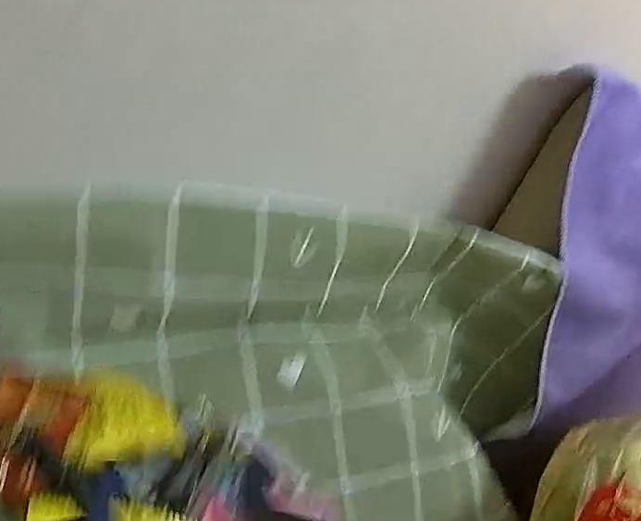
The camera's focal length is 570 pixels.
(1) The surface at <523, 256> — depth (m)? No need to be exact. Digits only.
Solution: 0.37
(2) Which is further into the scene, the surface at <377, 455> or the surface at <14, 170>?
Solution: surface at <377, 455>
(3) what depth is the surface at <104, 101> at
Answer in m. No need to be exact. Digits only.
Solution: 0.25
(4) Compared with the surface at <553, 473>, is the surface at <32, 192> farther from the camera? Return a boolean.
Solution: false
